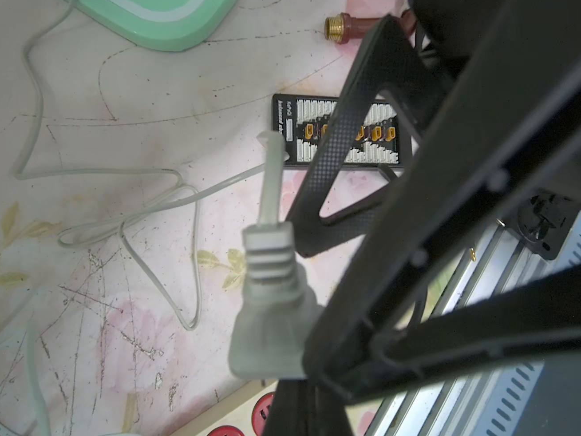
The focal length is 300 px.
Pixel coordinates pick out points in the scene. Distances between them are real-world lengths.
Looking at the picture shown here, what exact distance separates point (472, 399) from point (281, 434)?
33.8 centimetres

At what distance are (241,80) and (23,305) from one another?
0.27 m

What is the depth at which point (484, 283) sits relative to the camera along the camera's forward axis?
1.043ft

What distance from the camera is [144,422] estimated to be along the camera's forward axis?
0.905 feet

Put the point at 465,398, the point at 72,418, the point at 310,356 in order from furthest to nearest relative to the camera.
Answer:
the point at 465,398, the point at 72,418, the point at 310,356

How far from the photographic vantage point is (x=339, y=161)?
0.340ft

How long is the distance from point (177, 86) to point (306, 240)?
0.813ft

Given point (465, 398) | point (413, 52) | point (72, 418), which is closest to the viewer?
point (413, 52)

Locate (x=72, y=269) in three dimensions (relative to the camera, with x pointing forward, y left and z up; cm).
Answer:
(27.4, 18.9, -4.1)

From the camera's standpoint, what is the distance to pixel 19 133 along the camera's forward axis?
27.3 cm

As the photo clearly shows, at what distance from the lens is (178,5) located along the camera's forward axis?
27.3cm

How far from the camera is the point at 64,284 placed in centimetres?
27.3

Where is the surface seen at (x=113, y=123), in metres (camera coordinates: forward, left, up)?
(0.283, 0.164, 0.083)

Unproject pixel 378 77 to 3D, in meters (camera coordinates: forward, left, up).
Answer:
(0.095, -0.030, 0.044)

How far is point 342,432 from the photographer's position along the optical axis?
6.6cm

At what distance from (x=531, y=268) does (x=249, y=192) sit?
0.32 m

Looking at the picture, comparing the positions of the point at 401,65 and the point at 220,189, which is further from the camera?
the point at 220,189

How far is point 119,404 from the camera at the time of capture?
10.79 inches

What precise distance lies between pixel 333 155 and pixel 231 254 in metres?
0.21

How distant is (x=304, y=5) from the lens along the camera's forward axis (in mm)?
310

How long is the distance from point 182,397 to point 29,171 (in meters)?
0.23

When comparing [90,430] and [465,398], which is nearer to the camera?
[90,430]

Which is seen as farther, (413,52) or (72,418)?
(72,418)
